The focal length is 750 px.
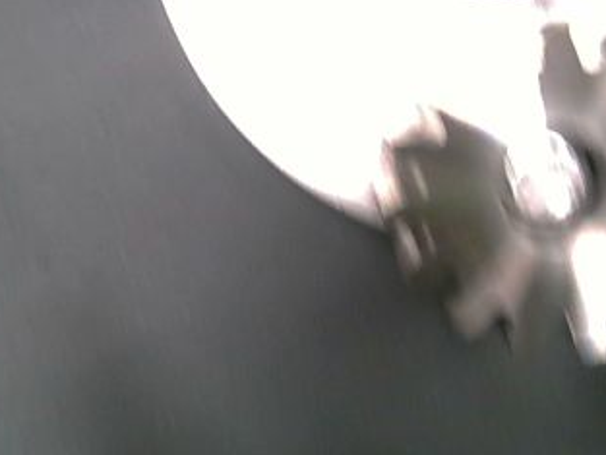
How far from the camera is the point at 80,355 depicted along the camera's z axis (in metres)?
0.156

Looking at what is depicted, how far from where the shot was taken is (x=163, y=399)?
0.156 m

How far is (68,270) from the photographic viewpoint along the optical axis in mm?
154

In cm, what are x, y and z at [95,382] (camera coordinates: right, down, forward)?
(-4.4, 3.2, 15.7)

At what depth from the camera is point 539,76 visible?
12.9 centimetres

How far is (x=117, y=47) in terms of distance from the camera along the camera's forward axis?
145 mm

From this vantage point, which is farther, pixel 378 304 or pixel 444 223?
pixel 378 304

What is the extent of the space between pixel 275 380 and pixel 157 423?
1.06 inches

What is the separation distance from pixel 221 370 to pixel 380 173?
0.173 ft

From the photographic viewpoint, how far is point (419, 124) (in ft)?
0.435

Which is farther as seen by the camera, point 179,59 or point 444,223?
point 179,59

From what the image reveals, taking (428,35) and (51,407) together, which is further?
(51,407)

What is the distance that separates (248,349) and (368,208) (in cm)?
3.8

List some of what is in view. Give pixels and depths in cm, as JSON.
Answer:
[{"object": "larger gear", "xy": [558, 210], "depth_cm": 11.9}]

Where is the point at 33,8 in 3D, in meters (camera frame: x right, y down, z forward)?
(-0.055, -0.045, 0.146)

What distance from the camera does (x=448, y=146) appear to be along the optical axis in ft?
0.411

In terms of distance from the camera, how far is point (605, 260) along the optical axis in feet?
0.385

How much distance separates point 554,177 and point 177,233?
73 mm
